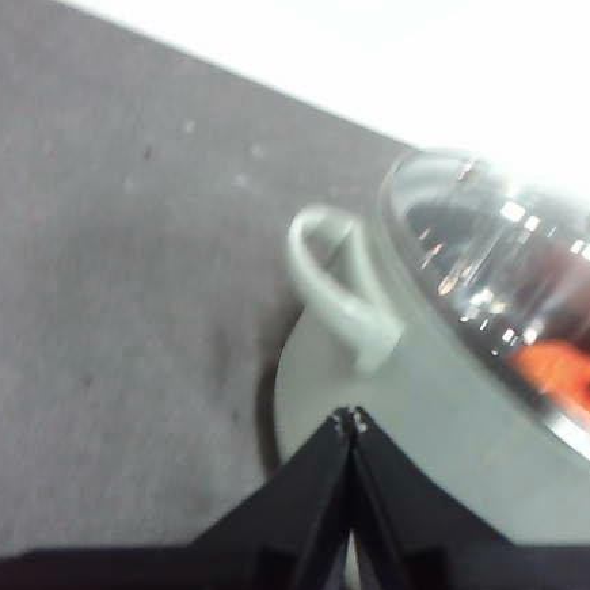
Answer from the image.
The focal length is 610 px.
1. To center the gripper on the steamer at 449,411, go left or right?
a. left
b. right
b.
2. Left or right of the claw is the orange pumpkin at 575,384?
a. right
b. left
a.
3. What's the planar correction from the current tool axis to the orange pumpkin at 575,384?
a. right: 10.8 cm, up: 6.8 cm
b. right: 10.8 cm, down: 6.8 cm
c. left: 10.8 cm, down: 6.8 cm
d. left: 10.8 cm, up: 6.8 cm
b.
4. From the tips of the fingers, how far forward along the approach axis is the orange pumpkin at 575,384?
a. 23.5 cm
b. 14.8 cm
b.
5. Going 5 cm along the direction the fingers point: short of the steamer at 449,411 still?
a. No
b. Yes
b.
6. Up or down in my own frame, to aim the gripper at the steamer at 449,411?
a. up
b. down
b.
